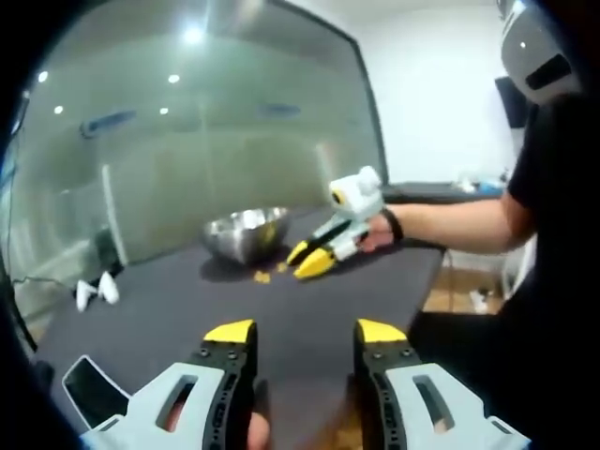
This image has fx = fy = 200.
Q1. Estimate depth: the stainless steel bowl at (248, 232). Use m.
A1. 0.319m

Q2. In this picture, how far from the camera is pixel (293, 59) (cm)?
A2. 83.3cm

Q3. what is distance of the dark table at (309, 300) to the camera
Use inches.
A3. 9.7in

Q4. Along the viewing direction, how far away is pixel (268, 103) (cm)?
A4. 79.1cm

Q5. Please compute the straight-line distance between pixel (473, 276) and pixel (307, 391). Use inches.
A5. 65.8in

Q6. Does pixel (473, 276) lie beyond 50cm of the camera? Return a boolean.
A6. true

